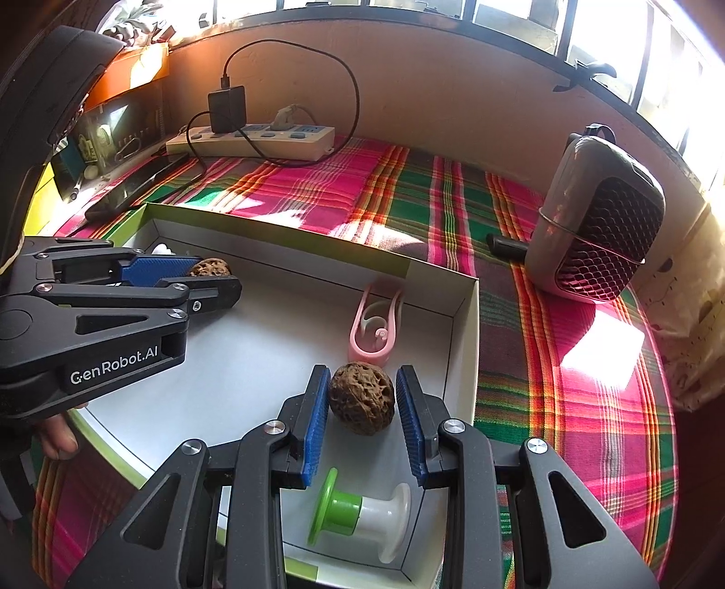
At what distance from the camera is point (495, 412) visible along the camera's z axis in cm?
12.9

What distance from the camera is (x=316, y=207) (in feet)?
0.745

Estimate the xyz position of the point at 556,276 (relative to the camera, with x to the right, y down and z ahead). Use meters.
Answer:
(0.143, -0.020, 0.167)

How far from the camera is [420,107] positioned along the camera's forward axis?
31.1 centimetres

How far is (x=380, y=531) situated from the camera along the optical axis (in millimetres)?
70

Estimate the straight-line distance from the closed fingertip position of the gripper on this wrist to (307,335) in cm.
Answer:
3.9

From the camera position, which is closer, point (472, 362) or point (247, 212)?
point (472, 362)

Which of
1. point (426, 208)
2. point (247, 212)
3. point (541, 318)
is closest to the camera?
point (541, 318)

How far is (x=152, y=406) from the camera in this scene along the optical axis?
4.25 inches

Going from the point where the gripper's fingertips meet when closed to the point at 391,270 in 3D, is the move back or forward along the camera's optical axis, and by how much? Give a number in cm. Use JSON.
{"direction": "forward", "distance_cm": 1.9}

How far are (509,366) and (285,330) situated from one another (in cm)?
13.2

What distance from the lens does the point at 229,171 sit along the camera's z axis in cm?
26.9

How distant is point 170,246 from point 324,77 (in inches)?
12.92

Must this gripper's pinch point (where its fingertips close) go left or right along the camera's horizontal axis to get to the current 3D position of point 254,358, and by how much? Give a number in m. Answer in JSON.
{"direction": "left", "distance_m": 0.056}

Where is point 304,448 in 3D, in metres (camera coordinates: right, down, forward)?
(-0.016, 0.042, 0.072)

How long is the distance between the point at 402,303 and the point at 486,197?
22.5cm

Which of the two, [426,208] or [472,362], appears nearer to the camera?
[472,362]

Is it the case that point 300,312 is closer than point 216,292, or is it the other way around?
point 216,292

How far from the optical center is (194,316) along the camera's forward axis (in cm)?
14.4

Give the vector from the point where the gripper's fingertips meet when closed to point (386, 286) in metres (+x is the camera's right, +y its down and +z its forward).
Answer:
(0.014, -0.047, 0.027)

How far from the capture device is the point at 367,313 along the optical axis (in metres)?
0.139

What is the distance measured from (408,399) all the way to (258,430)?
0.052 meters

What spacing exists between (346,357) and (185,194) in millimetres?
243

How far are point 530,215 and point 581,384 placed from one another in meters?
0.220

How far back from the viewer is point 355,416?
0.102 m

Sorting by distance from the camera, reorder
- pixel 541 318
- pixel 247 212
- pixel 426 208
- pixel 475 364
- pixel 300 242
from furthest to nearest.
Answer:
pixel 426 208
pixel 247 212
pixel 541 318
pixel 300 242
pixel 475 364

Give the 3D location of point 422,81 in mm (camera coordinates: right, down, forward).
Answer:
(83, -300, 281)
